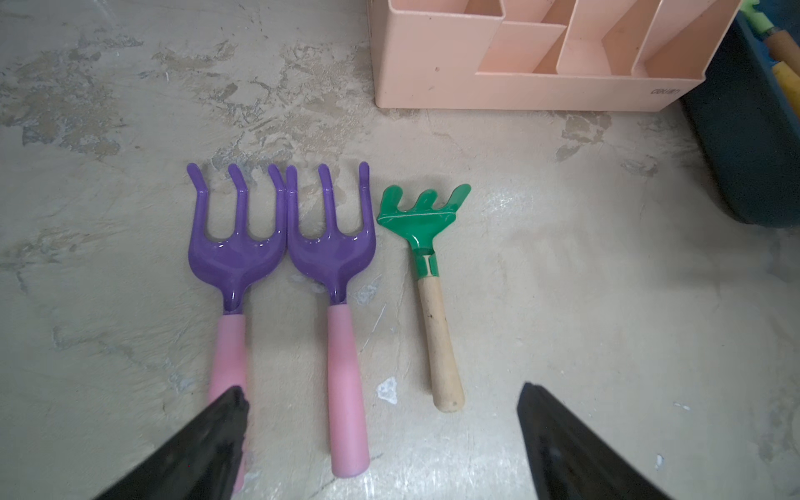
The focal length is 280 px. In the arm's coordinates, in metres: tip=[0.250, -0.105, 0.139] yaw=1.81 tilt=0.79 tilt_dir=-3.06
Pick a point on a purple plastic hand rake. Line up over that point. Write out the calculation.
Purple plastic hand rake: at (331, 257)
Going straight down, the gripper lands at: (363, 366)
Error right in the image ~ -0.028 m
Error up in the image ~ 0.077 m
Image right, in the arm's axes = (cos(yaw), sin(yaw)) = (cos(1.81), sin(1.81)) = (-0.237, 0.972)
Image up, in the arm's axes = (-sin(yaw), cos(yaw)) = (-0.972, -0.237)
Move = error right * image right + error up * image up = -0.028 * (-0.237, 0.972) + 0.077 * (-0.972, -0.237) = (-0.068, -0.045) m
New position = tip + move = (0.250, -0.105) + (-0.068, -0.045) = (0.182, -0.150) m
Length of the move = sqrt((-0.068)**2 + (-0.045)**2) = 0.082 m
Lined up already (within 0.02 m)? 0.082 >= 0.02, so no
